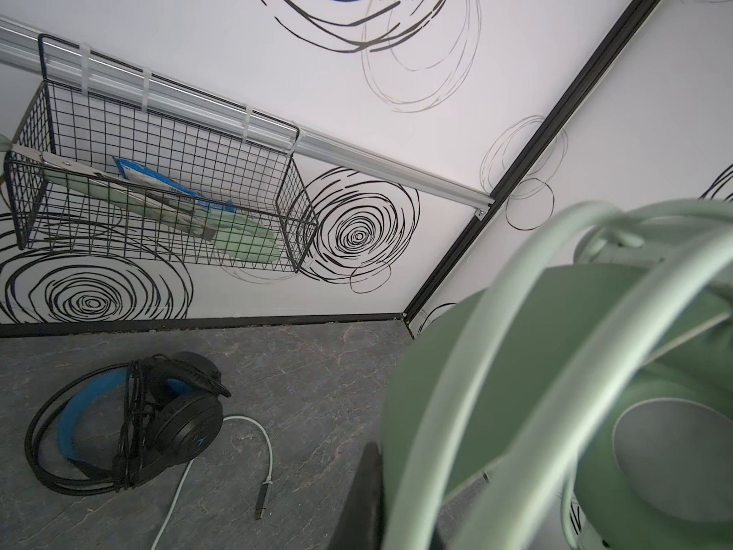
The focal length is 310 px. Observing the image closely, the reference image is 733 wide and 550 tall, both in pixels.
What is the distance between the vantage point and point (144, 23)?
1.187 feet

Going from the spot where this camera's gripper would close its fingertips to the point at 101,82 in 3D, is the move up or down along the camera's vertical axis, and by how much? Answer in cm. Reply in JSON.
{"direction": "up", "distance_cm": 24.6}

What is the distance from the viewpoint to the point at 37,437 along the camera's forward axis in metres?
0.440

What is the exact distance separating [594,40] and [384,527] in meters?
0.821

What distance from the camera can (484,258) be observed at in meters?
0.806

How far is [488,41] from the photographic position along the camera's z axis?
0.501 meters

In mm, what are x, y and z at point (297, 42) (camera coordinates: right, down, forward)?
(-90, -288, 419)

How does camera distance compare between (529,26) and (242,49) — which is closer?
(242,49)

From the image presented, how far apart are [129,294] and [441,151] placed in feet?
2.146

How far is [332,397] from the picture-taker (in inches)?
26.69

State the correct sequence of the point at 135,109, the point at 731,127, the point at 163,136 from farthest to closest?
1. the point at 731,127
2. the point at 163,136
3. the point at 135,109

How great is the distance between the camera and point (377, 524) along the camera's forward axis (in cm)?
6.5

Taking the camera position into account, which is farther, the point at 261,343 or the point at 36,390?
the point at 261,343

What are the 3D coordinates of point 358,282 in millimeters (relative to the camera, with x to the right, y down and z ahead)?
(-18, 19, 826)

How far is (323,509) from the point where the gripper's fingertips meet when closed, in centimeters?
54.4

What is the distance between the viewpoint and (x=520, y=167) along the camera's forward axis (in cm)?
71.5

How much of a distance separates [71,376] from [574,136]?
101.7cm

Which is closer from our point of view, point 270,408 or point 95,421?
point 95,421

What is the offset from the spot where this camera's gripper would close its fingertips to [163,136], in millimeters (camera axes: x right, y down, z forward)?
(-268, -220, 327)

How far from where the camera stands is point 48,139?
0.375 meters

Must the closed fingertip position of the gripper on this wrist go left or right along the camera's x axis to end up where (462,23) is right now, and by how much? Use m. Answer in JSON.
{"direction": "right", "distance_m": 0.144}

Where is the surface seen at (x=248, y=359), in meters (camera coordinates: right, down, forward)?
(-0.243, 0.165, 0.656)

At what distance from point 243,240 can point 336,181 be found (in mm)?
262

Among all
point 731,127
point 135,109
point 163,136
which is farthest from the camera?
point 731,127

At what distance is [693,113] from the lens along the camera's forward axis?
0.486m

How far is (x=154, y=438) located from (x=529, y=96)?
0.846 metres

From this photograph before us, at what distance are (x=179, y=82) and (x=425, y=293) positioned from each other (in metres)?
0.742
